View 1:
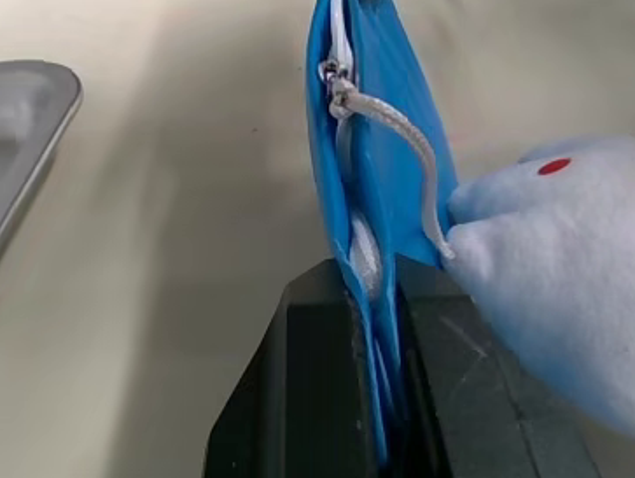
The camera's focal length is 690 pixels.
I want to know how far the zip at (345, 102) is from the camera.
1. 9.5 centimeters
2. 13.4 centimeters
1

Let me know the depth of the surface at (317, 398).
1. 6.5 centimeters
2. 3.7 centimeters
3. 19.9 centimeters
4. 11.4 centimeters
1

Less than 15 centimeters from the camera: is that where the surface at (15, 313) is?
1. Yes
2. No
2

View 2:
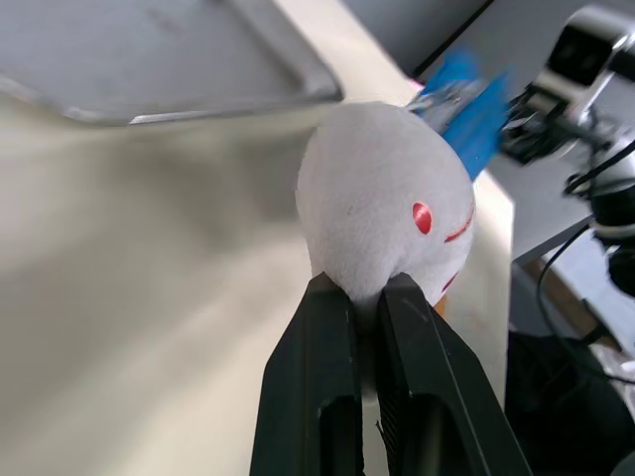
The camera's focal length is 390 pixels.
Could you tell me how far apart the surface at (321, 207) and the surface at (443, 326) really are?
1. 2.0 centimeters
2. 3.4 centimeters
2

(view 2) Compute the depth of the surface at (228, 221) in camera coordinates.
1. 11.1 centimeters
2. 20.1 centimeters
2

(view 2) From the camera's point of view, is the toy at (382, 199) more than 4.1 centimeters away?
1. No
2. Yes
2

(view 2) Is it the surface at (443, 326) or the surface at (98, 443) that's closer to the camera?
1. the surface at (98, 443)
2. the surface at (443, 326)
2

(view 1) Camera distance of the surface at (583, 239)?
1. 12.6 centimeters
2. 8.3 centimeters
1

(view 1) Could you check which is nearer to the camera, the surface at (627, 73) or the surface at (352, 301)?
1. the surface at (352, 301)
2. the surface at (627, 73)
1

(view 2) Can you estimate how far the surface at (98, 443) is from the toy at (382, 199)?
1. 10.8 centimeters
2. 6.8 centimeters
1

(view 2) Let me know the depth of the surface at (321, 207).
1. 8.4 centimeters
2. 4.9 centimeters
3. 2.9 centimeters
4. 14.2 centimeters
1

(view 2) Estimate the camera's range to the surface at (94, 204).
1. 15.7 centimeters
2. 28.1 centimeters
1

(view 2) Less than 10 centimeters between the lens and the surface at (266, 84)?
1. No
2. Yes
1

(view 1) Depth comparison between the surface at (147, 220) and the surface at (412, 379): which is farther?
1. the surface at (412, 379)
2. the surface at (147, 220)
2

